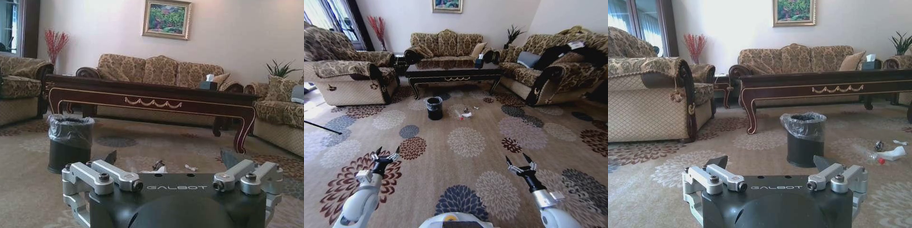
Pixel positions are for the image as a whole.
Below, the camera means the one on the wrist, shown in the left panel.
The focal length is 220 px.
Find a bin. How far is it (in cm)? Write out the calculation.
Position in the image: (70, 143)
Opposite edges: (50, 144), (92, 144)
Apparent size = 92 - 50 = 42 px
Physical size ≈ 20.8 cm
Depth = focal length × physical size / apparent size = 220 × 20.8 / 42 = 109.0 cm
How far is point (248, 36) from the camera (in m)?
3.81
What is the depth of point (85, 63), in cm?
381.0
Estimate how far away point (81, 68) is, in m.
2.91
